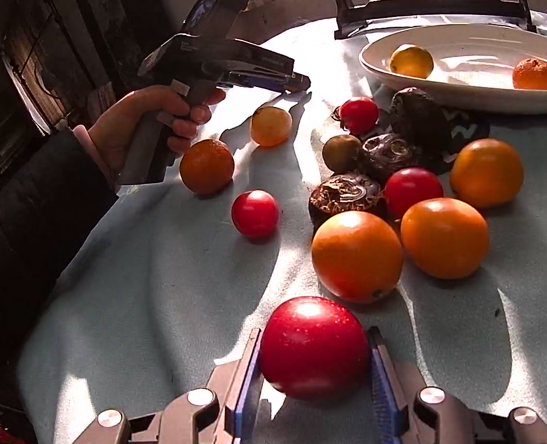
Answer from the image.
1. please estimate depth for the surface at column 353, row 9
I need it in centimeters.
51.3 cm
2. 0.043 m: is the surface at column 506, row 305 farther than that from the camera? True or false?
true
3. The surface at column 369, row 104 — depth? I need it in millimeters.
234 mm
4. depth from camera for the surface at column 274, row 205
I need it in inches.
7.5 in
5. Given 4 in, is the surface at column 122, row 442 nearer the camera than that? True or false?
true
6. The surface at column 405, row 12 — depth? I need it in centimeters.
46.4 cm
